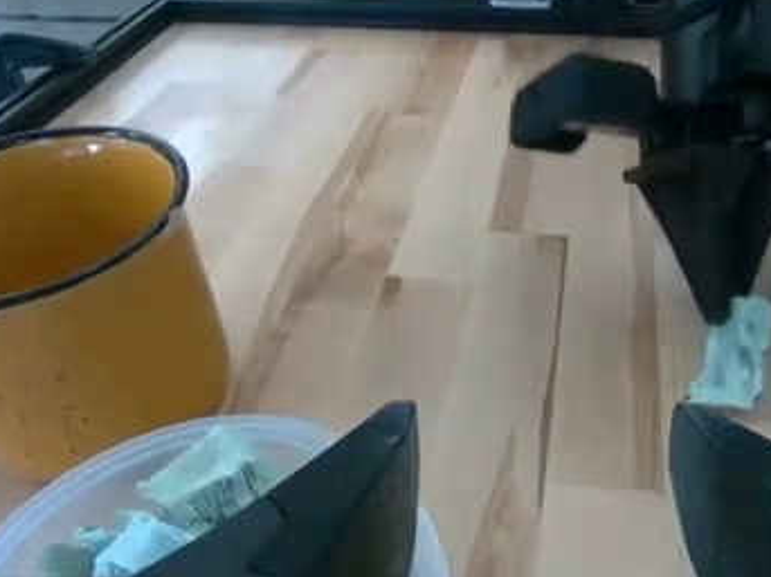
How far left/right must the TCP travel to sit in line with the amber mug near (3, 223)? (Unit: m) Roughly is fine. Left 0.19 m
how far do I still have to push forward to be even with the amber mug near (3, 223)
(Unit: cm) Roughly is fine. 18 cm
